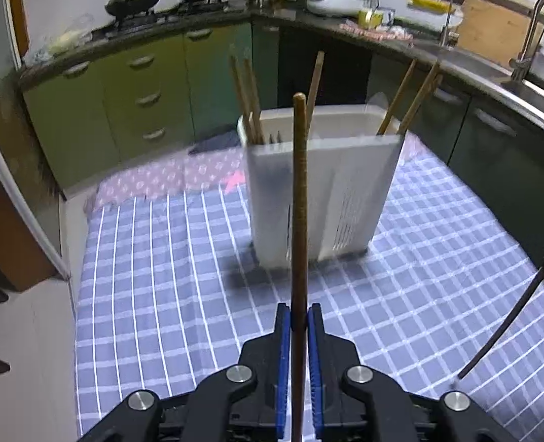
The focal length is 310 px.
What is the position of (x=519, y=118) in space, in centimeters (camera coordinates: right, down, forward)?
(63.2, -27.9, 59.0)

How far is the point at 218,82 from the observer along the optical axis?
1.67 metres

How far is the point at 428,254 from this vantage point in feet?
1.17

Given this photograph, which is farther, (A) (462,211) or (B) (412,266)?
(A) (462,211)

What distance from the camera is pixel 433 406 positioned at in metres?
0.06

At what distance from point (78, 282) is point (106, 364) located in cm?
116.9

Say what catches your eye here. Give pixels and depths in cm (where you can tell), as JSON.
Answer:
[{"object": "blue checked tablecloth", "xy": [178, 291], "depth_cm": 32.8}, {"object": "white slotted utensil holder", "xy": [325, 188], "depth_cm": 27.5}, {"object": "brown chopstick", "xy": [298, 219]}]

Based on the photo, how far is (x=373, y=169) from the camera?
0.27 m

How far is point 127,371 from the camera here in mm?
259

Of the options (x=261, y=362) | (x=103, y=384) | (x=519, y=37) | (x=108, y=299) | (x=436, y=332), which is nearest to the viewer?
(x=261, y=362)

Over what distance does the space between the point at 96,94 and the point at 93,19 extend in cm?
53.4

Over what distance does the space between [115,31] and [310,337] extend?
187.4 centimetres

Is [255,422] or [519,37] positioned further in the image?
[519,37]

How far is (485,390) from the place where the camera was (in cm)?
22.7

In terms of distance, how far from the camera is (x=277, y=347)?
0.09m

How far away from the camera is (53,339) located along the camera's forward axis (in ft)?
3.22

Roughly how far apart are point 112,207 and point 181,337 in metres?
0.25

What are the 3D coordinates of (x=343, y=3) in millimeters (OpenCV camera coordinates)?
(323, -1073, 1232)
